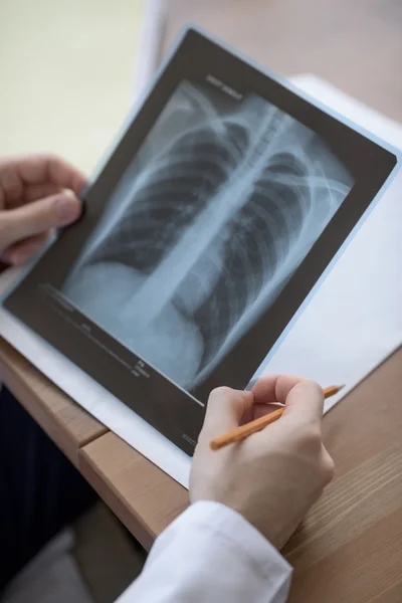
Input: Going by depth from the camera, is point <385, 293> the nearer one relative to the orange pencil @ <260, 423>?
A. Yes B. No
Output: B
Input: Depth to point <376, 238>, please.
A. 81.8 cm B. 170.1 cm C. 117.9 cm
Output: A
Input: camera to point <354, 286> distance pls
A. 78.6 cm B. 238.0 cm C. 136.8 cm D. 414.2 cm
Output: A
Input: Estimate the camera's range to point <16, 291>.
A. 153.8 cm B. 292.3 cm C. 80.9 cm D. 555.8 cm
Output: C
